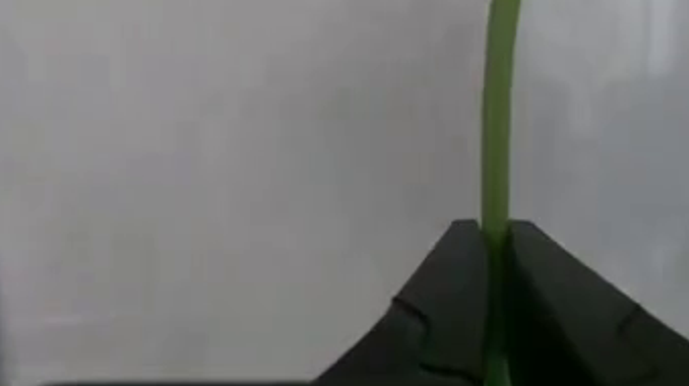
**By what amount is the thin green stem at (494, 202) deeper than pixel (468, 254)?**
5.9 centimeters

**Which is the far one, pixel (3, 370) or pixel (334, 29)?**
pixel (3, 370)

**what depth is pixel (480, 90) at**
14.5 centimeters

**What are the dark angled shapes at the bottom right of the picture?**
Black gripper fingers

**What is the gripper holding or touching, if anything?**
A thin green stem-like strand

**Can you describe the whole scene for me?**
Two black gripper fingers reach up from the lower right, with a thin green stem-like strand running between them and up out of the top of the picture. Behind them is a plain, blurry grey surface with a few paler patches. Nothing else stands out clearly.

